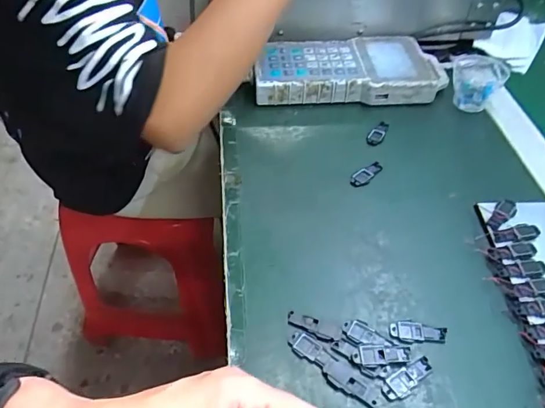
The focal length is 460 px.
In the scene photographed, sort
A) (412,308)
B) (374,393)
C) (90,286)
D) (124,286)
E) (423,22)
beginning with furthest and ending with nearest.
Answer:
(124,286)
(90,286)
(423,22)
(412,308)
(374,393)

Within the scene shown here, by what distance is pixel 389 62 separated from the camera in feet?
1.766

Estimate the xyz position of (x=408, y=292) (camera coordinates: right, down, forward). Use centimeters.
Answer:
(10.6, 6.9, 36.0)

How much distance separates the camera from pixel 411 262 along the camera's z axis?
1.238 feet

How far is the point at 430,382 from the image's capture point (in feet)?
1.026

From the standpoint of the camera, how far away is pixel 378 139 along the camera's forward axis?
0.486 metres

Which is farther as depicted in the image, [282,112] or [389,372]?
[282,112]

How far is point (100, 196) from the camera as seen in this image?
0.751 metres

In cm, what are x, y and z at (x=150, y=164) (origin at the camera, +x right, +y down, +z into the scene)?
(-17.9, -5.8, 67.9)

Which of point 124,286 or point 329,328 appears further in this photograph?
point 124,286

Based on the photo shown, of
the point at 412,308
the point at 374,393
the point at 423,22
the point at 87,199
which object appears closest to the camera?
the point at 374,393

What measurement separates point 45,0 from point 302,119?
27.4cm

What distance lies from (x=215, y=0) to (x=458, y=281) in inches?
13.39

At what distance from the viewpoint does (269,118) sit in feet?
1.671

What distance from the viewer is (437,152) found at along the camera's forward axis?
0.483 m

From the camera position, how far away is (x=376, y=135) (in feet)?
1.601

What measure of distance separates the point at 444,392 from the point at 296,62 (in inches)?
14.85

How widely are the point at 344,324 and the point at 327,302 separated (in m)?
0.023

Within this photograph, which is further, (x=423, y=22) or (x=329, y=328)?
(x=423, y=22)

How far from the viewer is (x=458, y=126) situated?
524mm

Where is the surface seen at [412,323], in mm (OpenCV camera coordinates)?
(104, 88, 341)

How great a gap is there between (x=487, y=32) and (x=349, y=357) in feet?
1.565

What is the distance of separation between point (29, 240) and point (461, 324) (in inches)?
47.13
